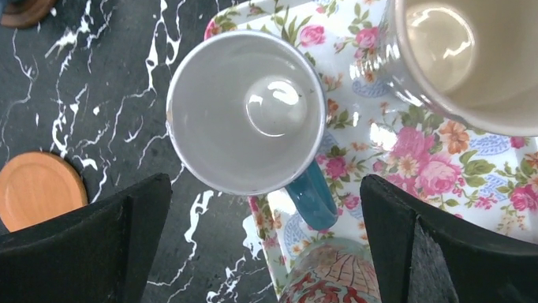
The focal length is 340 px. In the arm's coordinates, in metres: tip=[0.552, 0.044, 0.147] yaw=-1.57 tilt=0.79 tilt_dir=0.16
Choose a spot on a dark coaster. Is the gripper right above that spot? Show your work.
Dark coaster: pixel (26, 12)
Going straight down, the gripper lands at: (275, 167)
Gap right in the picture ≈ -0.224 m
Gap up in the picture ≈ 0.112 m
Picture right, in the arm's axes = (cos(yaw), sin(yaw)) = (cos(-1.57), sin(-1.57)) = (0.001, -1.000)
Picture up, in the arm's axes = (-sin(yaw), cos(yaw)) = (1.000, 0.001)
Move = gap right × picture right + gap up × picture up = -0.224 × (0.001, -1.000) + 0.112 × (1.000, 0.001) = (0.112, 0.224) m
New position = tip + move = (0.552, 0.044) + (0.112, 0.224) = (0.664, 0.268) m
Distance to move = √(0.112² + 0.224²) = 0.250 m
Lined up (within 0.02 m)? 0.250 ≥ 0.02, so no
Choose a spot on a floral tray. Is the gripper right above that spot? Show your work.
Floral tray: pixel (472, 171)
Going straight down, the gripper lands at: (275, 167)
Gap right in the picture ≈ 0.135 m
Gap up in the picture ≈ -0.017 m
Picture right, in the arm's axes = (cos(yaw), sin(yaw)) = (cos(-1.57), sin(-1.57)) = (0.001, -1.000)
Picture up, in the arm's axes = (-sin(yaw), cos(yaw)) = (1.000, 0.001)
Move = gap right × picture right + gap up × picture up = 0.135 × (0.001, -1.000) + (-0.017) × (1.000, 0.001) = (-0.017, -0.135) m
New position = tip + move = (0.552, 0.044) + (-0.017, -0.135) = (0.535, -0.091) m
Distance to move = √((-0.017)² + (-0.135)²) = 0.136 m
Lined up (within 0.02 m)? 0.136 ≥ 0.02, so no
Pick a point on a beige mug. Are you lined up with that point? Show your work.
Beige mug: pixel (495, 55)
Going straight down, the gripper lands at: (275, 167)
Gap right in the picture ≈ 0.132 m
Gap up in the picture ≈ 0.064 m
Picture right, in the arm's axes = (cos(yaw), sin(yaw)) = (cos(-1.57), sin(-1.57)) = (0.001, -1.000)
Picture up, in the arm's axes = (-sin(yaw), cos(yaw)) = (1.000, 0.001)
Move = gap right × picture right + gap up × picture up = 0.132 × (0.001, -1.000) + 0.064 × (1.000, 0.001) = (0.064, -0.132) m
New position = tip + move = (0.552, 0.044) + (0.064, -0.132) = (0.616, -0.088) m
Distance to move = √(0.064² + (-0.132)²) = 0.147 m
Lined up (within 0.02 m)? 0.147 ≥ 0.02, so no
